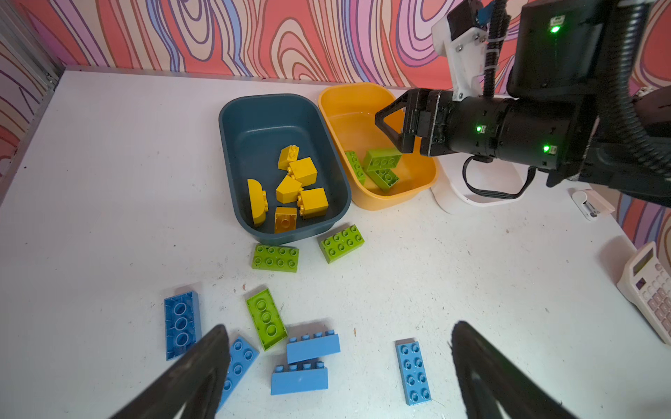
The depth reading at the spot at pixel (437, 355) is 334 mm.
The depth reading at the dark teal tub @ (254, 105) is 407 mm.
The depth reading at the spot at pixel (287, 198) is 376 mm.
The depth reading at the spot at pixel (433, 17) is 513 mm.
